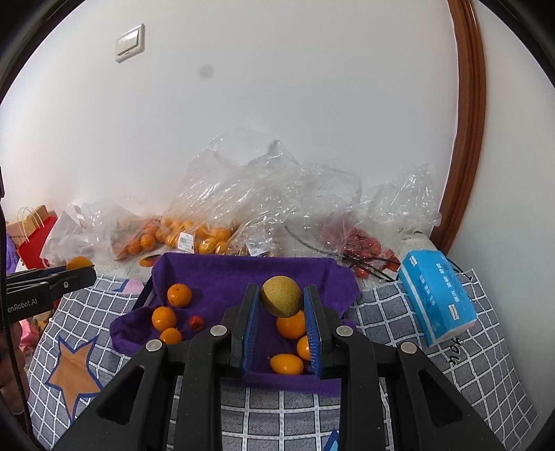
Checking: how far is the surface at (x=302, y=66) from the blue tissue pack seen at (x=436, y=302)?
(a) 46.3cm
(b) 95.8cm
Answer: a
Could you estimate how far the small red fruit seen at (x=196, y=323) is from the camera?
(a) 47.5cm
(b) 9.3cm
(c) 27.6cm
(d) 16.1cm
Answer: c
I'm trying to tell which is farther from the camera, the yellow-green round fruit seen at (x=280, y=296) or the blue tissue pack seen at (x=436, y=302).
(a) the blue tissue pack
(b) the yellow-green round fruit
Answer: a
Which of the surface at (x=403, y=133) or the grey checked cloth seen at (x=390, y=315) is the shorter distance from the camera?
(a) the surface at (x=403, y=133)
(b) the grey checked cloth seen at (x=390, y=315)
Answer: b
